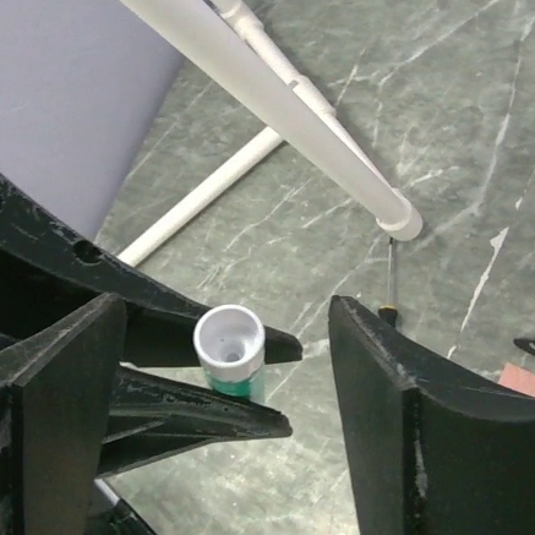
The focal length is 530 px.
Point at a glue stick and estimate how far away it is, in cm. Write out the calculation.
Pixel: (227, 356)
Endpoints: (195, 349), (264, 355)
Size in the image = √((264 - 195)² + (355 - 349)²) = 69 px
True size ≈ 2.0 cm
Depth = focal length × true size / size in the image = 530 × 2.0 / 69 = 15.4 cm
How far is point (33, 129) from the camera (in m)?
0.671
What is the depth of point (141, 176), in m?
0.754
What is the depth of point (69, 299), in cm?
16.5
